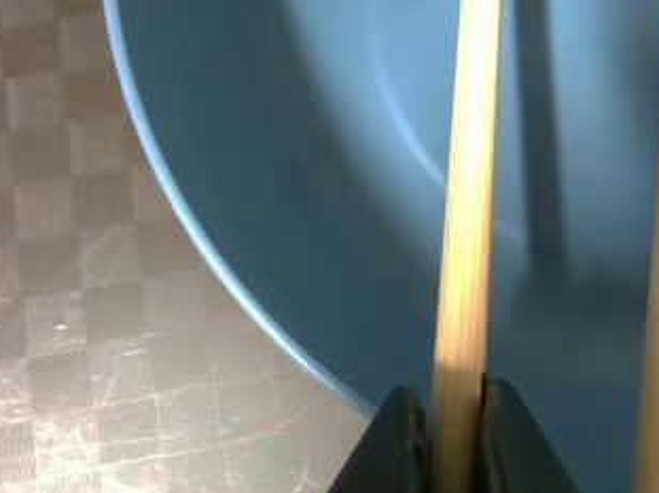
Query: What is the distance between the camera and pixel (x=119, y=94)?
Result: 0.16 m
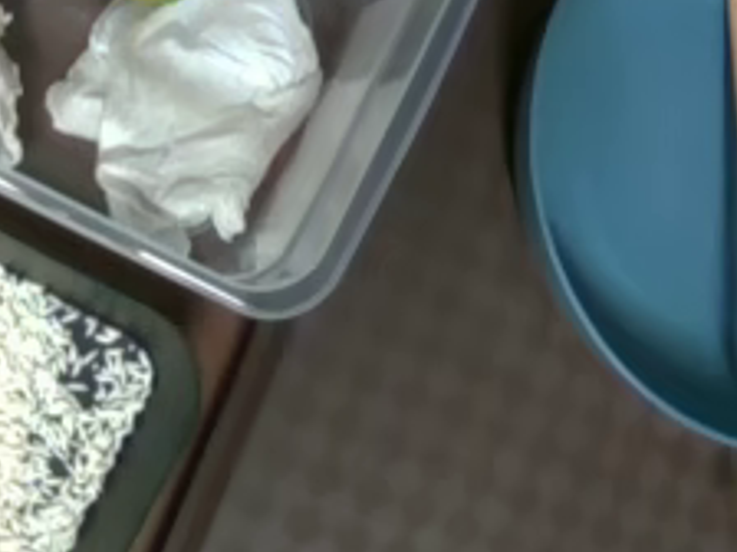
Query: What is the distance between the camera and pixel (x=238, y=366)?
Result: 0.35 m
